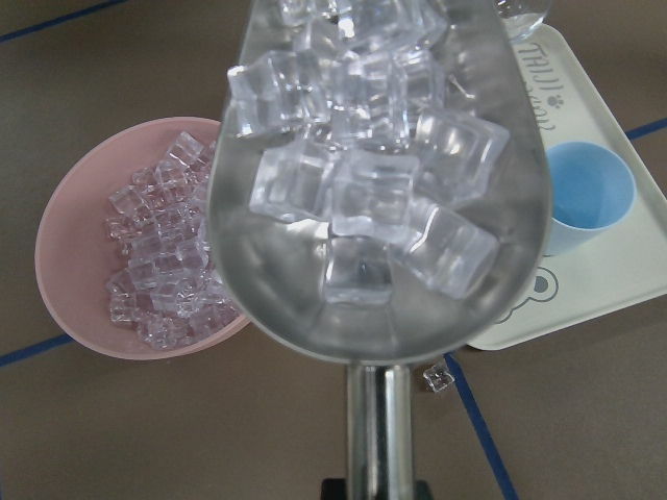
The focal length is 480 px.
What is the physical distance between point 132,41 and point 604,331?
57.8 centimetres

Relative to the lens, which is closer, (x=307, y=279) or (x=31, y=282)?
(x=307, y=279)

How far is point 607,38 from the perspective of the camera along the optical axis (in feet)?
1.665

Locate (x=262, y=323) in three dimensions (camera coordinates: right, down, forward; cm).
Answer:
(-2.1, 2.2, 14.0)

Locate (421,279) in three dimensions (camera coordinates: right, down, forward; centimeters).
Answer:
(2.8, 1.0, 15.3)

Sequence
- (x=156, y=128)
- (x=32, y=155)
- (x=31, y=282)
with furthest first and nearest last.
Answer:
1. (x=32, y=155)
2. (x=31, y=282)
3. (x=156, y=128)

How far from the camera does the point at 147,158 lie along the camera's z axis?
41.6 cm

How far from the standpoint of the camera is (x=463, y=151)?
0.537 ft

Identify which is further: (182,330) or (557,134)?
(557,134)

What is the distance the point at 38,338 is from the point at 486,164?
0.444 m

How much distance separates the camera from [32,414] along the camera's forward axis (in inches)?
16.54

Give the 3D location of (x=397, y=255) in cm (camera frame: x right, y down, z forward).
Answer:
(2.1, 0.2, 15.8)

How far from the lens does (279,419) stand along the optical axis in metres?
0.401

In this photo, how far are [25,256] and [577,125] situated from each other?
1.829 feet

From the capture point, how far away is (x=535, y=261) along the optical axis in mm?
144

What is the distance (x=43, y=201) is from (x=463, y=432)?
461 millimetres

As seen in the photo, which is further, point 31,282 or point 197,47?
point 197,47

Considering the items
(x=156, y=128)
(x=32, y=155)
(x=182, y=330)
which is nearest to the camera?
(x=182, y=330)

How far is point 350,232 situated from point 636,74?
478 mm

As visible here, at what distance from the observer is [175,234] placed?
402 millimetres

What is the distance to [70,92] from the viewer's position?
54.2 centimetres

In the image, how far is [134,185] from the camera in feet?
1.374

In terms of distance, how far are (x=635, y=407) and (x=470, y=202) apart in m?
0.327
